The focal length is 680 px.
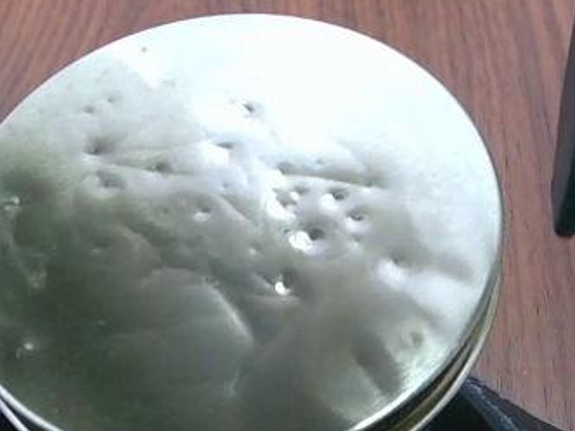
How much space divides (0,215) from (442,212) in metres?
0.07

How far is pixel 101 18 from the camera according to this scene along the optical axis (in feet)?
0.75

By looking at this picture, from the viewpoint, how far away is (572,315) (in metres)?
0.16

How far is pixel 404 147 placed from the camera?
0.10m

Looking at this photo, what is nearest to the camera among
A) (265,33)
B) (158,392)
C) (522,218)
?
(158,392)

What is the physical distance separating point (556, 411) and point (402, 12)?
0.14 meters

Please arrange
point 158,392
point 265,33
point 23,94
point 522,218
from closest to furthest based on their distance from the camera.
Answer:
point 158,392
point 265,33
point 522,218
point 23,94

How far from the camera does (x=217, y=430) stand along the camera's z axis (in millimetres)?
80

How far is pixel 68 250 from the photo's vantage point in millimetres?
96

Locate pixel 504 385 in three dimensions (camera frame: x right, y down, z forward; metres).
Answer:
(0.050, 0.039, 0.152)

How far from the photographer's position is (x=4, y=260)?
9.5cm

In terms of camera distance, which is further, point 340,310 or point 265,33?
point 265,33

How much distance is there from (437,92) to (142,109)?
47mm

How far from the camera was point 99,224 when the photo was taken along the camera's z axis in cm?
9.8

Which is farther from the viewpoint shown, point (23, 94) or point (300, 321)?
point (23, 94)

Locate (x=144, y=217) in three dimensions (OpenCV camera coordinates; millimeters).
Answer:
(-21, 0, 98)

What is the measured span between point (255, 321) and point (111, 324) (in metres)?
0.02

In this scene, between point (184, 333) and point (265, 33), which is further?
point (265, 33)

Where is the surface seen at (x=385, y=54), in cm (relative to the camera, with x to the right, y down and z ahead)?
(1.6, -2.7, 11.6)

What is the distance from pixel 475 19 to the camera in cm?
22.3

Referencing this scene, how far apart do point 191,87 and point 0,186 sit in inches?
1.33

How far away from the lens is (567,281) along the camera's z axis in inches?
6.59

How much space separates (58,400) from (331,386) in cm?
3.4
